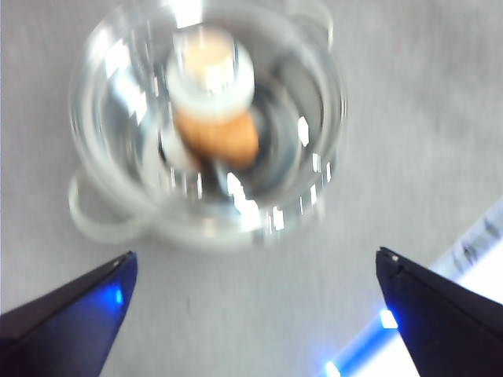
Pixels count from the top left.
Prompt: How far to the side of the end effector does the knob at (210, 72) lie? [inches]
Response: Left: 1.4 inches.

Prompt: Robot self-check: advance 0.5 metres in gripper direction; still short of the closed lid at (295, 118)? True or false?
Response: False.

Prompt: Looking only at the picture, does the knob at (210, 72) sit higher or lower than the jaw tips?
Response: Higher.

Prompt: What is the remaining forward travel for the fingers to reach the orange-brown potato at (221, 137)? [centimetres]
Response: ~24.3 centimetres.

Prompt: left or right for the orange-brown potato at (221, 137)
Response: Left.

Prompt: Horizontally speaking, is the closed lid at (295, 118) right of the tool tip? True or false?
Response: True.

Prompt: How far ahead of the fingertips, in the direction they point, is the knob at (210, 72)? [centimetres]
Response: ~16.9 centimetres.

